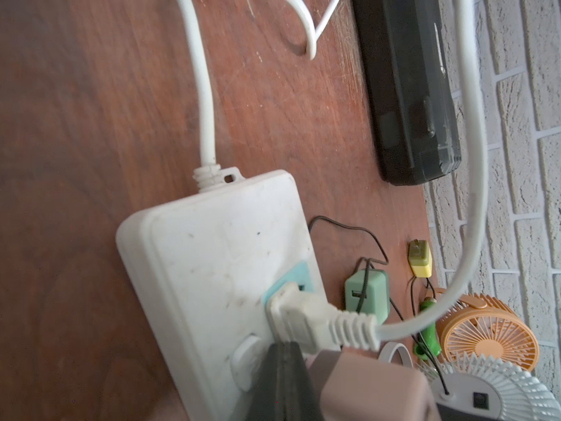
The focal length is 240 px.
line length point (79, 93) to the white plug at (303, 316) (cm): 10.8
depth margin point (475, 302) over point (149, 65) (cm): 30.3
the white plug at (303, 316) or point (393, 175) nearer camera: white plug at (303, 316)
measured depth of point (74, 62) (cm): 8.2
point (79, 93) or point (323, 121) nearer camera: point (79, 93)
depth of point (89, 238) (cm): 8.0
real distance point (89, 238) to point (475, 302) (cm): 54.0
